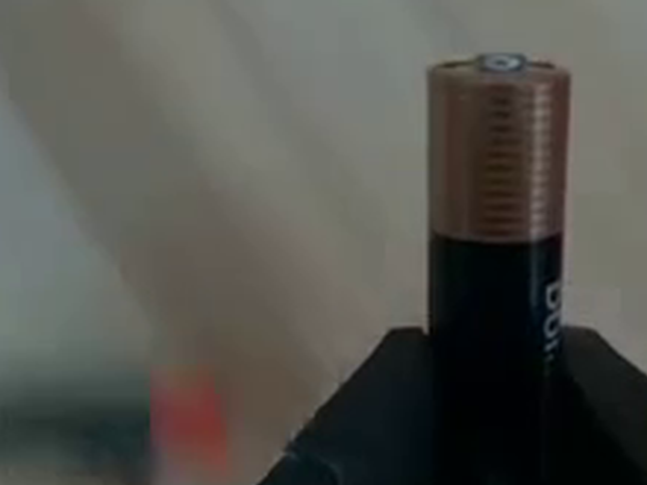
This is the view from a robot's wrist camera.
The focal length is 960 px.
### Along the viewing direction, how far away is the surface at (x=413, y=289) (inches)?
8.2 in

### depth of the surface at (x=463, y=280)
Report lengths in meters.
0.091 m

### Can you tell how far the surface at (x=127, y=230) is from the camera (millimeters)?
207 mm

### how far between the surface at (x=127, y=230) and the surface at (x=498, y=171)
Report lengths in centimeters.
13.3 cm

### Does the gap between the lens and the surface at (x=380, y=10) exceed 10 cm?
yes

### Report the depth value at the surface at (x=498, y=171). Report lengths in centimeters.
8.7 cm

